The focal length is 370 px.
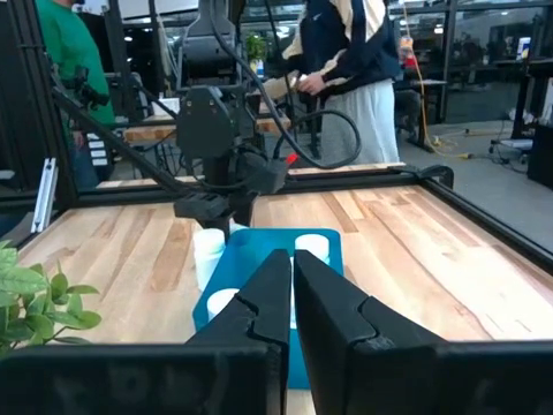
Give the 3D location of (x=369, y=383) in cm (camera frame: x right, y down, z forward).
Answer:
(1.2, 2.3, 5.0)

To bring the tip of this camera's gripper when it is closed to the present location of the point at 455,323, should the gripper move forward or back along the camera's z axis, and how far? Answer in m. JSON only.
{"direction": "forward", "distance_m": 0.275}

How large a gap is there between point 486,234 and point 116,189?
69.6 centimetres

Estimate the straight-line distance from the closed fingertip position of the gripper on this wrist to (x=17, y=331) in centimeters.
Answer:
19.7

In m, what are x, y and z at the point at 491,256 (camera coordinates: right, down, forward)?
(0.285, 0.065, 0.505)

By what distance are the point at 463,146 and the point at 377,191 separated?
420.0 cm

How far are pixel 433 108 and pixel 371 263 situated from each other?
15.978 feet

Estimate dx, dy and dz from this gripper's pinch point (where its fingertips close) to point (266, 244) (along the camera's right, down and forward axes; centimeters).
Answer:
(-1.9, 2.8, 34.7)

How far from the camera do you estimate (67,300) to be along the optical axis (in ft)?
0.882

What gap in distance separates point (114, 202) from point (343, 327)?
77.2 centimetres

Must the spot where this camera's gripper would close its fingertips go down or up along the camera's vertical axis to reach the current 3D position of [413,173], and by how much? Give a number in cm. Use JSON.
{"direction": "up", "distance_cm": 9.1}

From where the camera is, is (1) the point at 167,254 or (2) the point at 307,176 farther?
(2) the point at 307,176

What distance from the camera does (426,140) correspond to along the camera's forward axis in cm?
457.4

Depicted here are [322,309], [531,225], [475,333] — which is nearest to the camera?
[322,309]

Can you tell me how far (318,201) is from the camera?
73.3 cm

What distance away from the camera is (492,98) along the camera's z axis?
185.56 inches

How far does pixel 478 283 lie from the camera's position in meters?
0.449

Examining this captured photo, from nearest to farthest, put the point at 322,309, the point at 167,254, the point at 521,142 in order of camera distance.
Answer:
the point at 322,309
the point at 167,254
the point at 521,142

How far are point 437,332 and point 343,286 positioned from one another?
1.126ft

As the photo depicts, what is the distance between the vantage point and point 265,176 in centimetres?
47.6

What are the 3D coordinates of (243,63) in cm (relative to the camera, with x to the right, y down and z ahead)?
(-4.0, -17.6, 45.4)

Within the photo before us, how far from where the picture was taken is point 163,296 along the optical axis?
44.7 centimetres

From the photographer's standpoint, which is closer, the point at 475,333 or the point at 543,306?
the point at 475,333

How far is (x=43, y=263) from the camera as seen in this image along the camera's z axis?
53.2 cm

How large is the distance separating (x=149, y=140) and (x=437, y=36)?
13.287 ft

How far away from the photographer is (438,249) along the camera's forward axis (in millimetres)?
531

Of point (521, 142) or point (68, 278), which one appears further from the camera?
point (521, 142)
